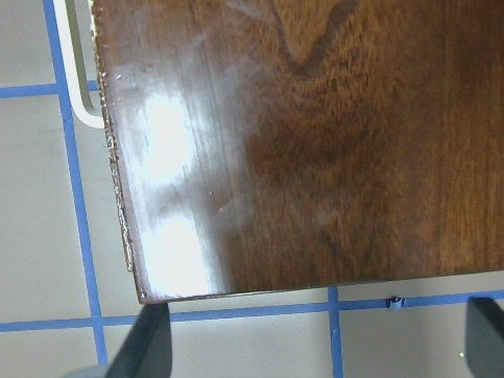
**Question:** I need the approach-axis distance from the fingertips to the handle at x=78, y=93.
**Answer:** ~0.145 metres

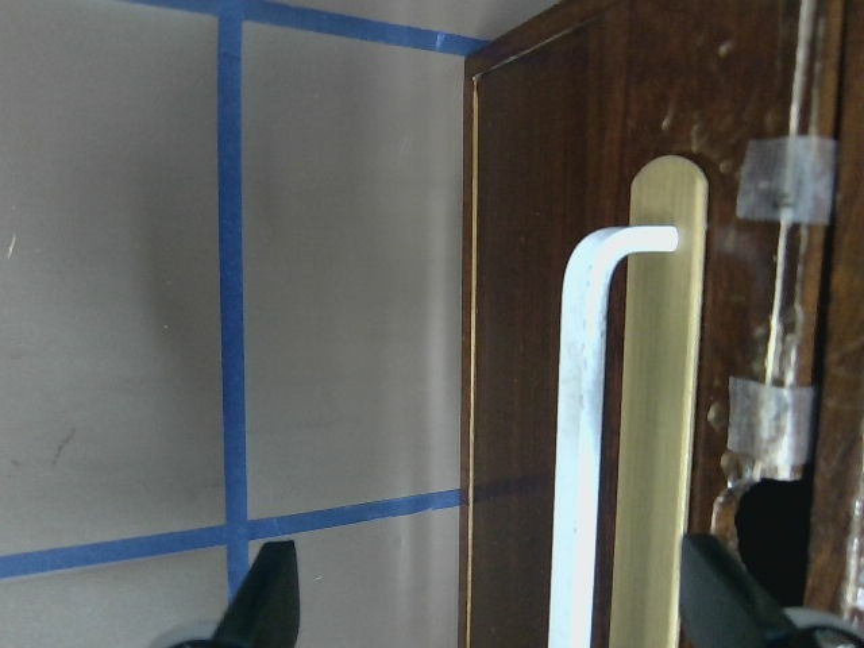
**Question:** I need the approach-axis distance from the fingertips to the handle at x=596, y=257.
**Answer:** ~0.024 metres

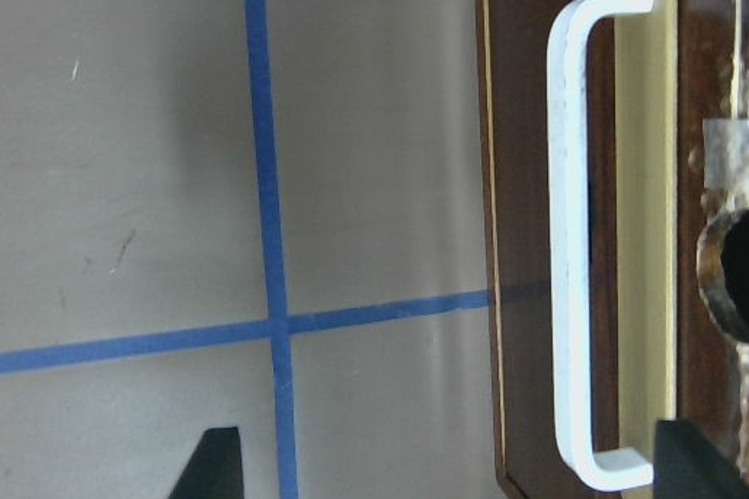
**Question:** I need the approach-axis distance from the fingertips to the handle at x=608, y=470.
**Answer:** ~0.067 metres

